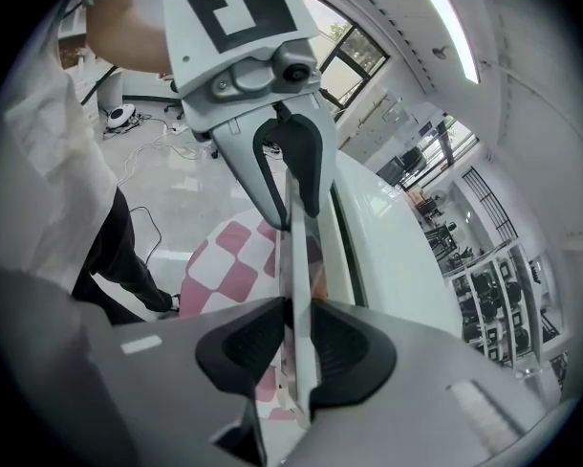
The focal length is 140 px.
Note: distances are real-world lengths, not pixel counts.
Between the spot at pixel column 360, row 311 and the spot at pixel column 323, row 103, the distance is 15.8 centimetres.
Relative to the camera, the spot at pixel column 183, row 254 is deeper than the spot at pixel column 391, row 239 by 72.2 centimetres.
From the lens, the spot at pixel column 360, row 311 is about 7.5 centimetres away.
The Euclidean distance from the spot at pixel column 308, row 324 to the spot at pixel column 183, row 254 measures 107.6 centimetres.
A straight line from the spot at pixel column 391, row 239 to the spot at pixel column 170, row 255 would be 116.0 centimetres long.
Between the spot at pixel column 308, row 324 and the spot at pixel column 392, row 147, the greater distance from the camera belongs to the spot at pixel column 392, row 147.
